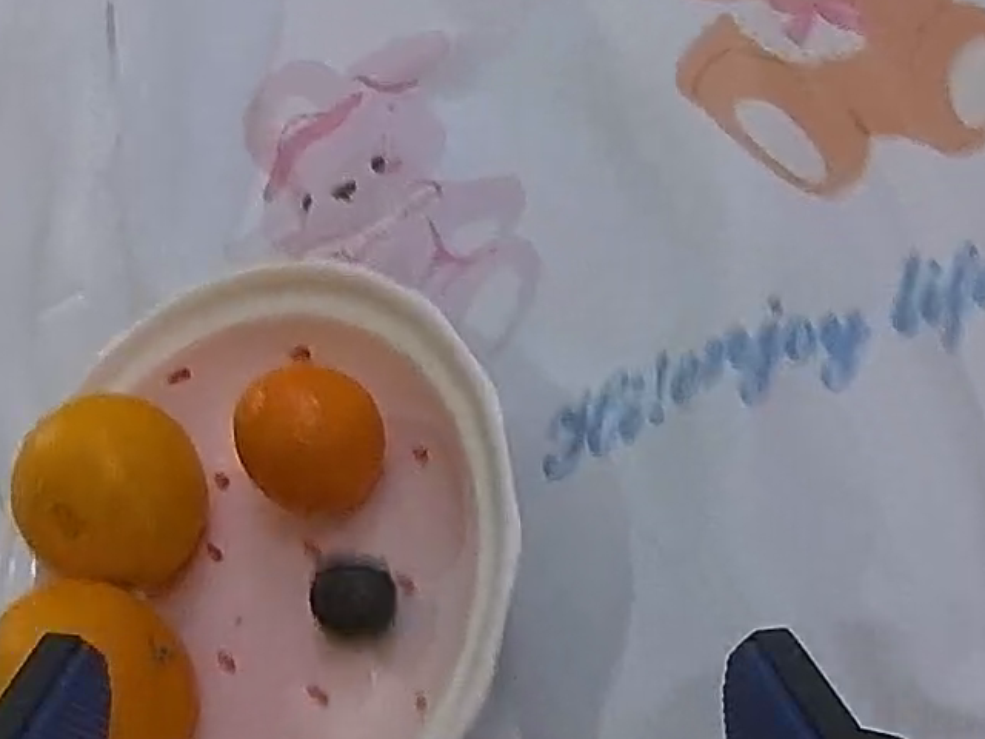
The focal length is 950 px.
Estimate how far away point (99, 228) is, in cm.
36.8
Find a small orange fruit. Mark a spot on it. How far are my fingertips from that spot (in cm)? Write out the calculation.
Where the fingertips would meet: pixel (426, 657), depth ≈ 12.9 cm
Small orange fruit: pixel (303, 430), depth ≈ 25.3 cm
Ahead = object depth - fingertip depth = 25.3 - 12.9 = 12.4 cm
Right of the fingertips ≈ -3.2 cm
Down from the fingertips ≈ -2.7 cm
Total distance = √(ahead² + right² + down²) = √(12.4² + (-3.2)² + (-2.7)²) = 13.1 cm
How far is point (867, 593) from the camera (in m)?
0.195
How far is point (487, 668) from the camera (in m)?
0.208
